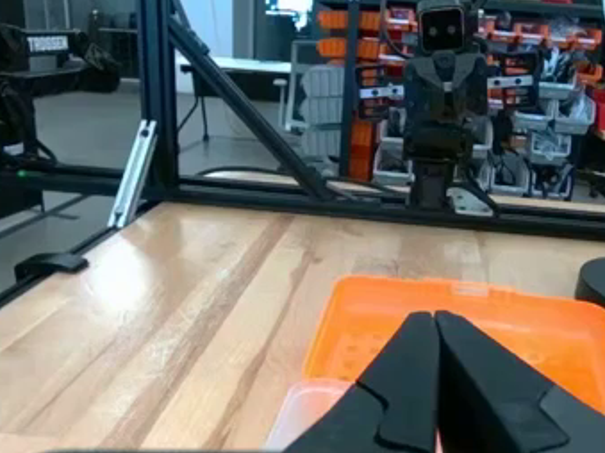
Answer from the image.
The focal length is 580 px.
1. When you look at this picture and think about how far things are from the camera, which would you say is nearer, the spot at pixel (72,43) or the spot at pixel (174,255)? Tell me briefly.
The spot at pixel (174,255) is the nearer one.
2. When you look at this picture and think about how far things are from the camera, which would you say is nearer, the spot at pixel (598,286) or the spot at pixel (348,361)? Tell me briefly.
The spot at pixel (348,361) is the nearer one.
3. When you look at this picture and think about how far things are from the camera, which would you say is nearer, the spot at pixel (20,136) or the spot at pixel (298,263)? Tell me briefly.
The spot at pixel (298,263) is the nearer one.
